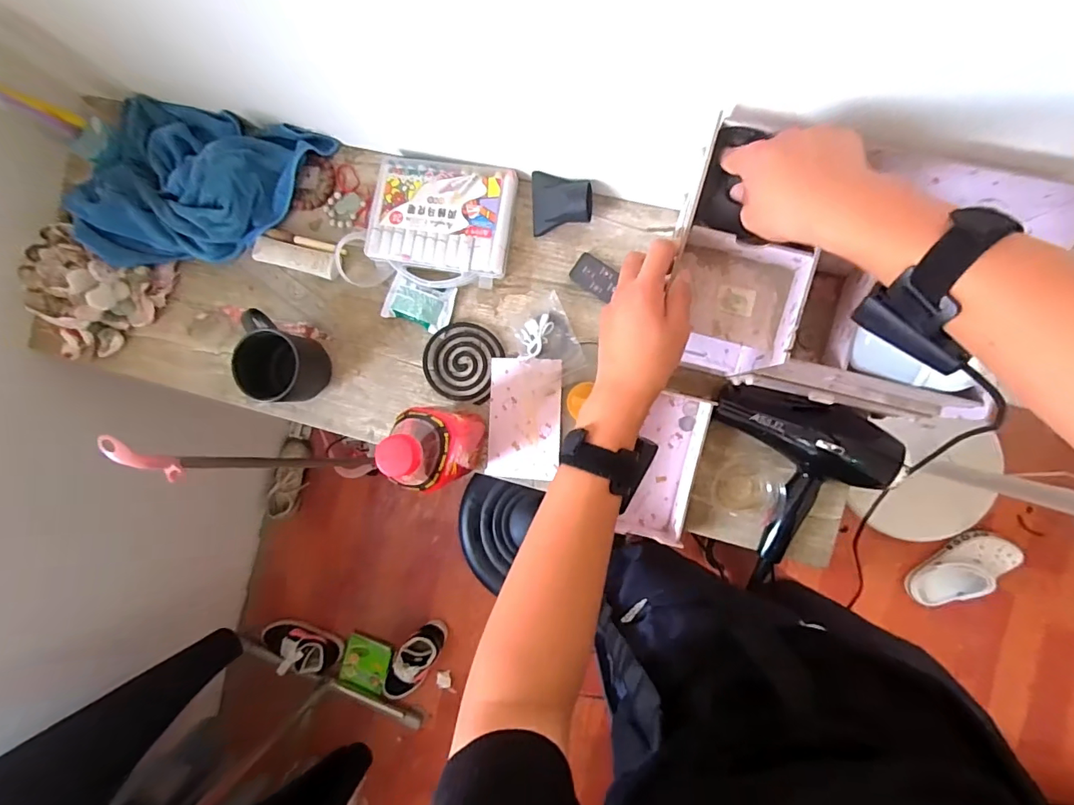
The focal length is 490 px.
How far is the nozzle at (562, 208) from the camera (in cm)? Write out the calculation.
Edge pixels: (539, 171), (539, 237)
Actual size ≈ 8.6 cm
Size in pixels = 237 − 171 = 66 px
Depth = focal length × actual size ÷ size in pixels = 490 × 8.6 ÷ 66 = 63.8 cm
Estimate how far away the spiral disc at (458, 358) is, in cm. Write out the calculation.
Edge pixels: (422, 355), (506, 355)
Actual size ≈ 11.5 cm
Size in pixels = 506 − 422 = 84 px
Depth = focal length × actual size ÷ size in pixels = 490 × 11.5 ÷ 84 = 67.1 cm
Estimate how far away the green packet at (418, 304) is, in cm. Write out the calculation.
Edge pixels: (385, 297), (452, 314)
Actual size ≈ 9.5 cm
Size in pixels = √((452 − 385)² + (314 − 297)²) = 69 px
Depth = focal length × actual size ÷ size in pixels = 490 × 9.5 ÷ 69 = 67.5 cm
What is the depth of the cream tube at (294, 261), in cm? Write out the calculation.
Edge pixels: (251, 252), (338, 274)
Actual size ≈ 12.6 cm
Size in pixels = √((338 − 251)² + (274 − 252)²) = 90 px
Depth = focal length × actual size ÷ size in pixels = 490 × 12.6 ÷ 90 = 68.6 cm
